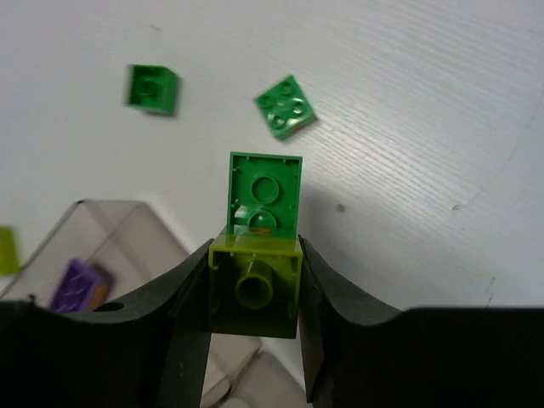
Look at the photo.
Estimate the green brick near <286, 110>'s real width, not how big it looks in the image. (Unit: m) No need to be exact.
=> Just about 0.03 m.
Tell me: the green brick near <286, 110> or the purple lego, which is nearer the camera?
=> The green brick is nearer the lens.
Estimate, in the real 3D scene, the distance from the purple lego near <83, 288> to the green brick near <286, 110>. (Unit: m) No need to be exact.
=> Approximately 0.20 m.
